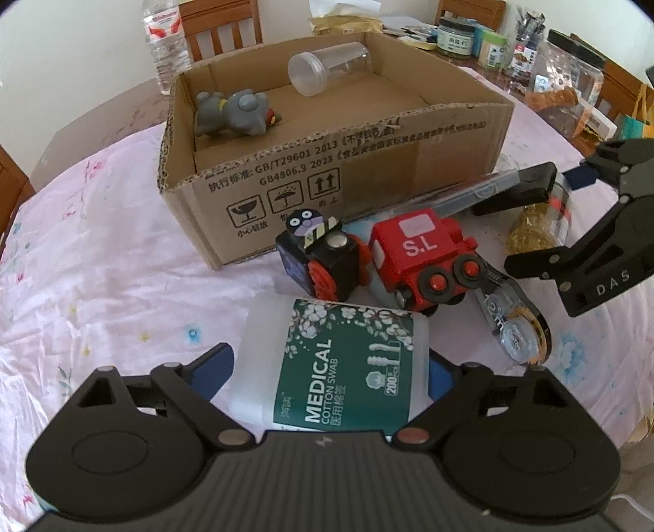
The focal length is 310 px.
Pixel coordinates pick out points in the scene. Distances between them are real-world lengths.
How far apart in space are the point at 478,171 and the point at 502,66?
0.41 metres

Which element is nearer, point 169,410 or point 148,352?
point 169,410

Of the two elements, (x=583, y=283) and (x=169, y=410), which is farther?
(x=583, y=283)

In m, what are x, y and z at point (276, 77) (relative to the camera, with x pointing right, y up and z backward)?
(-0.057, 0.241, -0.315)

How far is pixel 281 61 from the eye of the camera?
11.77 inches

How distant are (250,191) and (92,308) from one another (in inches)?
6.09

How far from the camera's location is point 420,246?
14.0cm

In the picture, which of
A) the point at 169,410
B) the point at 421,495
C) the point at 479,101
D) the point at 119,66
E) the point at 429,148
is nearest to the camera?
the point at 421,495

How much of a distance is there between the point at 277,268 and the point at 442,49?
0.55m

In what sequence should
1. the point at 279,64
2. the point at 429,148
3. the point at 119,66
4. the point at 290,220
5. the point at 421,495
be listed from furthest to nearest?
the point at 119,66, the point at 279,64, the point at 429,148, the point at 290,220, the point at 421,495

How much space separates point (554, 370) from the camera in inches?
5.72

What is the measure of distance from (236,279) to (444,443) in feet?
0.53

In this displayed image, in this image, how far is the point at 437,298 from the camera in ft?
0.43

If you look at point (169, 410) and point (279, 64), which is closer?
point (169, 410)

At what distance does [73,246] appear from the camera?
0.22 meters

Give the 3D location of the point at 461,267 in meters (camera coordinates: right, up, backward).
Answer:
(0.066, 0.003, -0.136)

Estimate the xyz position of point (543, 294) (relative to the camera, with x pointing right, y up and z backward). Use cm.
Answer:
(15.5, -1.4, -17.4)

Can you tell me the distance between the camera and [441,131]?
0.557ft

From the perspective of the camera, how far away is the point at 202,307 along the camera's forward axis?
183 millimetres

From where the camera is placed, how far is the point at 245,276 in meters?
0.19

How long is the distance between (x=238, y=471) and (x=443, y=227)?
0.454ft

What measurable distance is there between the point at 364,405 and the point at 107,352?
0.17m

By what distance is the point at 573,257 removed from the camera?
0.12 metres
